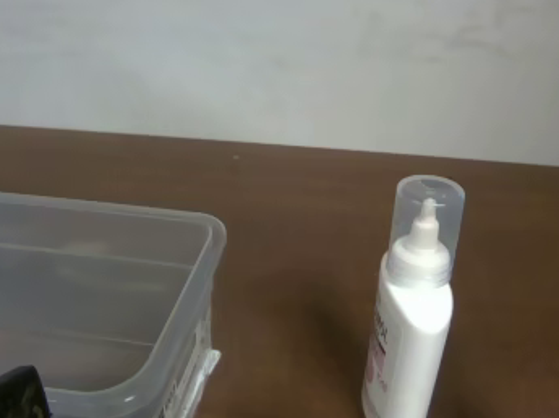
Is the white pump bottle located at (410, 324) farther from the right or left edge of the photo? left
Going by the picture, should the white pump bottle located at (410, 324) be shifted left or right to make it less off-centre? left
